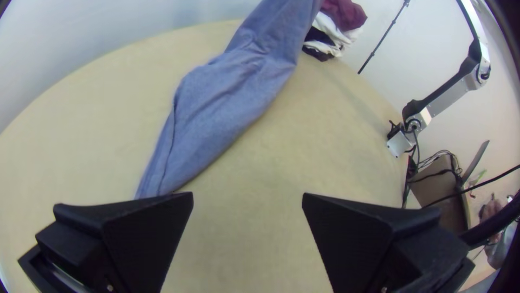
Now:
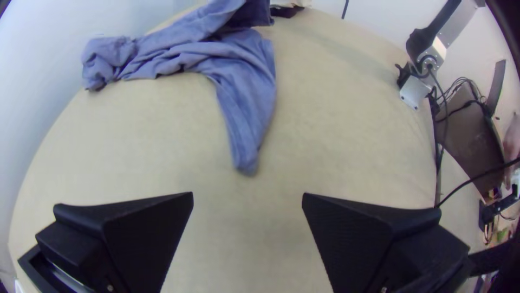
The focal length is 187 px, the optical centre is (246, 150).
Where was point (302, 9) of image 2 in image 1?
[332, 57]
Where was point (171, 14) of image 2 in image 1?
[223, 16]
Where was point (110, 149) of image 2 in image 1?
[166, 101]
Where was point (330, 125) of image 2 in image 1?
[335, 145]
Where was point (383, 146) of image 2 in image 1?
[367, 171]
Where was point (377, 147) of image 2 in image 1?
[362, 170]
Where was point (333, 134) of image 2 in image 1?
[336, 151]
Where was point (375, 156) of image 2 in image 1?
[360, 175]
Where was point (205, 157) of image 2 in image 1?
[252, 135]
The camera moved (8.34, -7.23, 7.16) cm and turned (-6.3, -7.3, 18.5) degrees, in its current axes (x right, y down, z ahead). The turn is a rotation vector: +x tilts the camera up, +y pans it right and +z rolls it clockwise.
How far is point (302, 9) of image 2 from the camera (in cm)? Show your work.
In image 1: (332, 57)
Lens distortion: too large to triangulate
Estimated depth ≈ 44.3 cm
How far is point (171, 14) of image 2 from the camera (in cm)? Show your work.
In image 1: (223, 16)
Lens distortion: too large to triangulate
Estimated depth ≈ 54.5 cm
